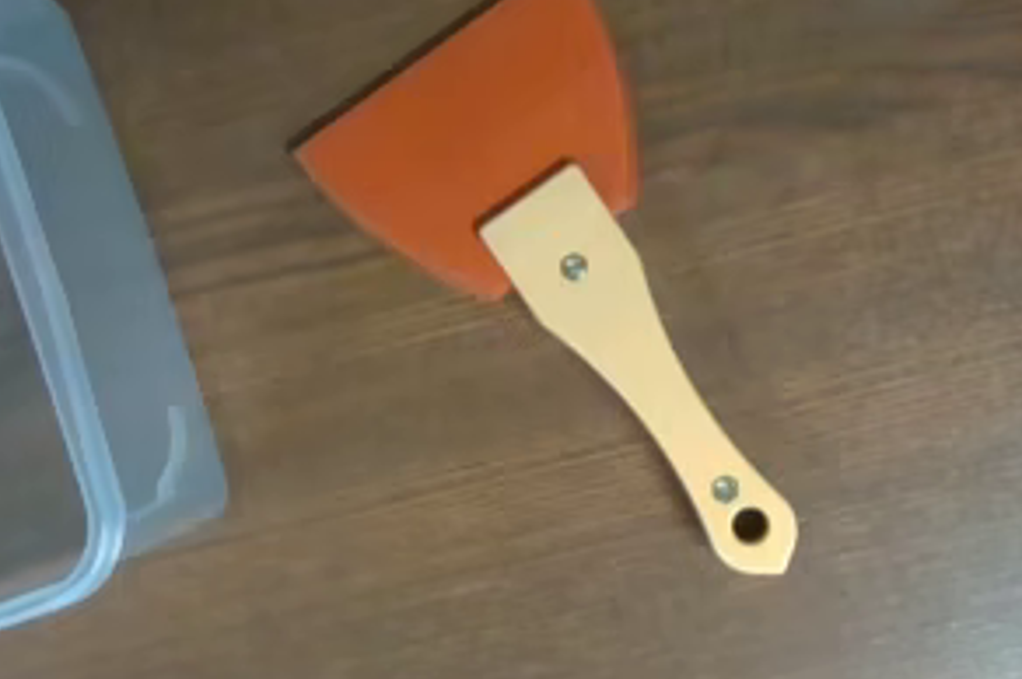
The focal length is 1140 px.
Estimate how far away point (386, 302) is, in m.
0.343
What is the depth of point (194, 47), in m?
0.341
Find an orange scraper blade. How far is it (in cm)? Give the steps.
Location: (502, 106)
Edges: (376, 237), (615, 65)
Span in the image = sqrt((615 - 376)^2 + (237 - 65)^2) = 294 px
True span: about 8.5 cm
Distance = focal length * true span / span in the image = 1140 * 8.5 / 294 = 33.0 cm
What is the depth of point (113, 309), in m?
0.298
